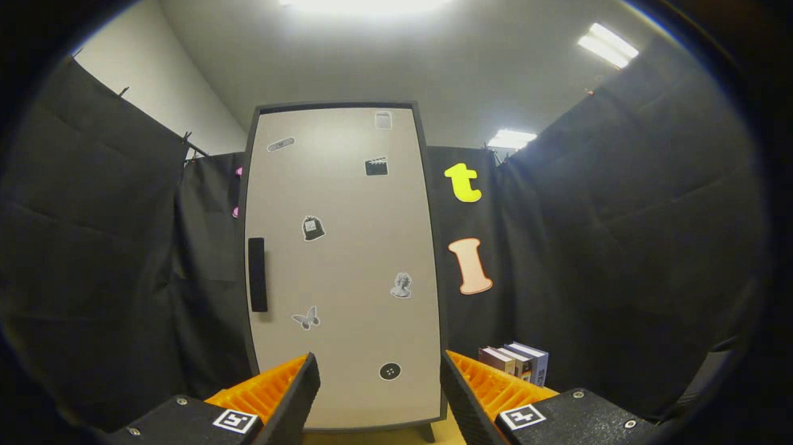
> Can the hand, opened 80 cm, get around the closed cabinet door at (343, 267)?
yep
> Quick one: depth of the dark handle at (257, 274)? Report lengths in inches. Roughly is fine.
About 16 in.
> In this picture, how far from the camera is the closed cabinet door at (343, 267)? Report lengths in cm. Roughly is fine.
That's 45 cm.
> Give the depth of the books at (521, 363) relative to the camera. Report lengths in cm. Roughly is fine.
50 cm, roughly.
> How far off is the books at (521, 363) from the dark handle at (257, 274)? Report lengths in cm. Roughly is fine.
I'd say 61 cm.
